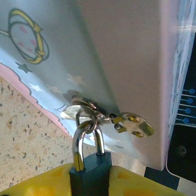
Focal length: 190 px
Is the closest approach of the TCP's axis to the brass hasp seen at 133,126 within 5 centimeters?
(a) No (b) Yes
b

Check the distance from my fingertips to the padlock seen at 87,187.
(a) 4.8 centimeters (b) 1.5 centimeters (c) 2.7 centimeters
b

